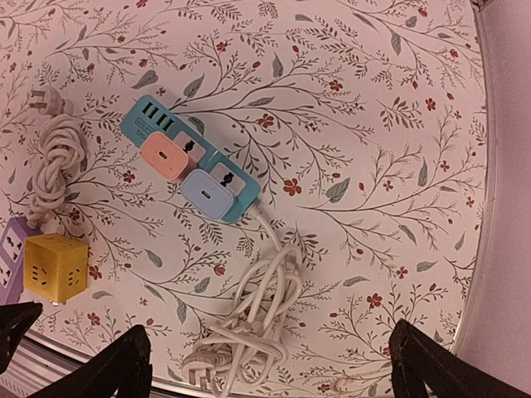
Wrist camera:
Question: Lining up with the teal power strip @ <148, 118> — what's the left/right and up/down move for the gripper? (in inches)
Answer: Left 4.7 inches, up 2.0 inches

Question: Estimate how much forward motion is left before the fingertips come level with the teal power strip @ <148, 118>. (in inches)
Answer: 8.2 inches

